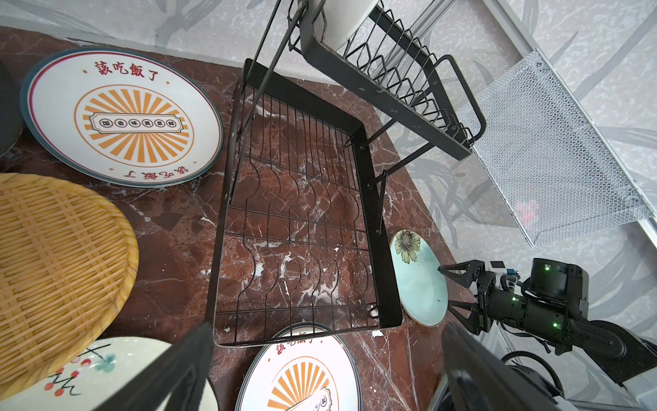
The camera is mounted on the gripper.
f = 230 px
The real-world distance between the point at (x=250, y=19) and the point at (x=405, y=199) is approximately 53.4 centimeters.
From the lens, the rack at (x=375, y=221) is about 45.9 centimeters away.
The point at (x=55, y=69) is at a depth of 27.1 centimeters.
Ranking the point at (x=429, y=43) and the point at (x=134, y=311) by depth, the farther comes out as the point at (x=429, y=43).
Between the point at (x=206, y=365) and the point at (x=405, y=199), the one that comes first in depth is the point at (x=206, y=365).
